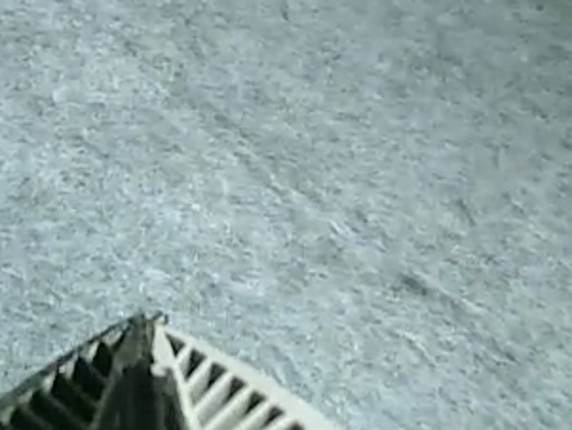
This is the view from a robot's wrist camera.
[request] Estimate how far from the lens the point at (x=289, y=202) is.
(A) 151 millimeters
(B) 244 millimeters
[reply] (B)
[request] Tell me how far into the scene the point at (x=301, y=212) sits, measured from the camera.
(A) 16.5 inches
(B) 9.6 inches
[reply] (B)
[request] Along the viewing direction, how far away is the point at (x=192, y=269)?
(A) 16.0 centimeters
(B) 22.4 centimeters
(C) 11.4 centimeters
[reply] (B)
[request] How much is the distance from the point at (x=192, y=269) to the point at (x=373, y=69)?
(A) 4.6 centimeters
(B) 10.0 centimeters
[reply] (B)
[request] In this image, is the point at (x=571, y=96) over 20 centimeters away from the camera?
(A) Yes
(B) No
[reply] (A)
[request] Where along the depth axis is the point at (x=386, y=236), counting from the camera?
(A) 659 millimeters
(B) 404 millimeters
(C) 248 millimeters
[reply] (C)
